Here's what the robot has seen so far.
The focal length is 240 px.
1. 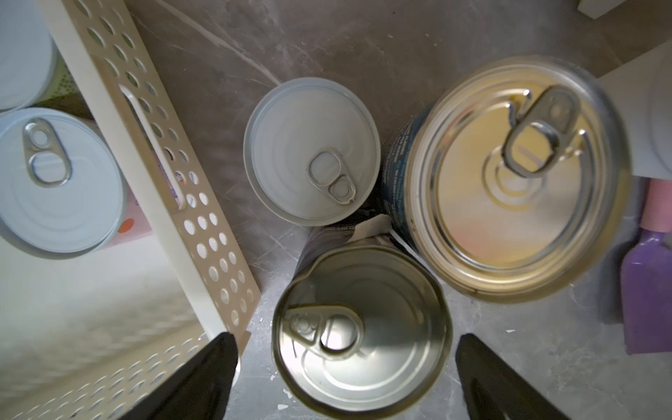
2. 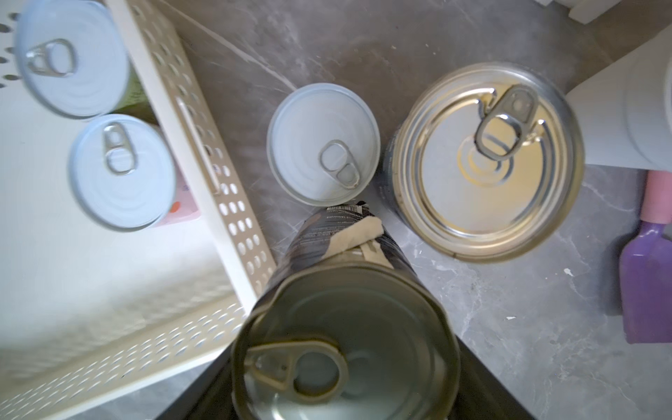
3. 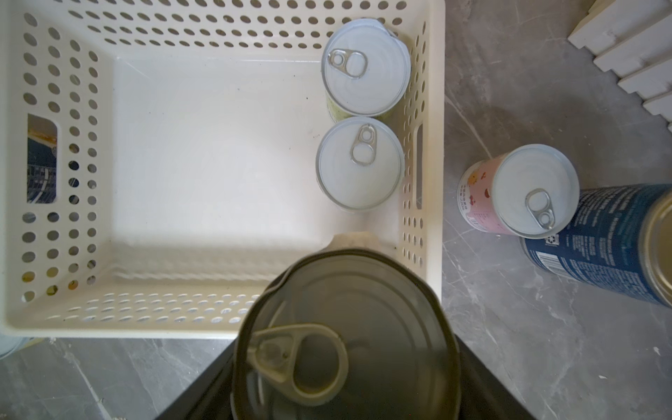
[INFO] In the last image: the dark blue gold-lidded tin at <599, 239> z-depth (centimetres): 18
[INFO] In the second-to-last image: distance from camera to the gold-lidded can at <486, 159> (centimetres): 11
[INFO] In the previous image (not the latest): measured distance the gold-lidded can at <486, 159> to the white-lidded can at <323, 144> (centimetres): 9
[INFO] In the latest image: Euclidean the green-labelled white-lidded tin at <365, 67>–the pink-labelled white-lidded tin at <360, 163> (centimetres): 8
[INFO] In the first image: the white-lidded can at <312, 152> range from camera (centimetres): 13
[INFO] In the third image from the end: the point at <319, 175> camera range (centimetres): 14
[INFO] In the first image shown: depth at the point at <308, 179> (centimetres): 13
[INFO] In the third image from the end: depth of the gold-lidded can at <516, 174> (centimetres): 9
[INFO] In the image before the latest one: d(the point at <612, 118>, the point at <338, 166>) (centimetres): 18
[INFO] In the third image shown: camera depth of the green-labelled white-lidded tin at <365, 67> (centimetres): 20
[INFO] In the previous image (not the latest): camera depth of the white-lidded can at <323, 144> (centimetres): 16
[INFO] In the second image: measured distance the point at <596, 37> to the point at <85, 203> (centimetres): 42
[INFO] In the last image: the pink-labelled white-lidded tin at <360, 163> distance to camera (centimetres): 20
